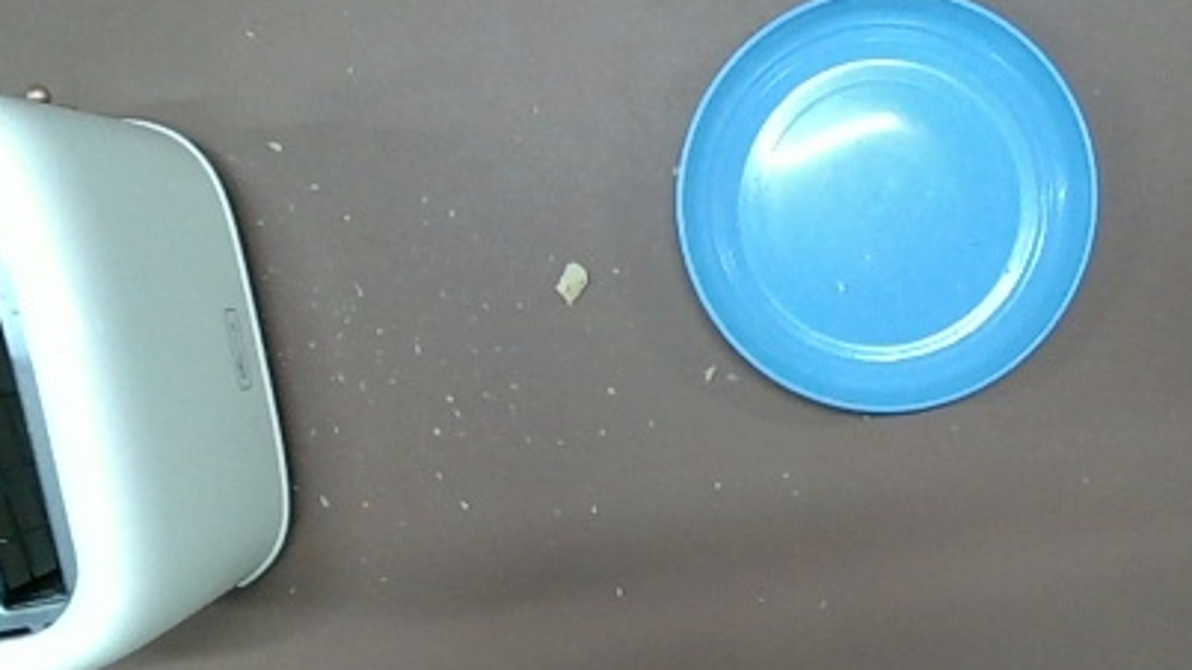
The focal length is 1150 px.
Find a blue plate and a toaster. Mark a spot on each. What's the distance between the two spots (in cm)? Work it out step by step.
Blue plate: at (888, 167), depth ≈ 55.3 cm
Toaster: at (42, 256), depth ≈ 40.4 cm
Gap in the image plane ≈ 32.7 cm
Depth gap = 55.3 - 40.4 = 14.9 cm
Total distance = √(gap in the image plane² + depth gap²) = √(32.7² + 14.9²) = 35.9 cm
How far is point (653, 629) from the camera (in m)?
0.58
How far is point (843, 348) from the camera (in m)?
0.56
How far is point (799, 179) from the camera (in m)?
0.55
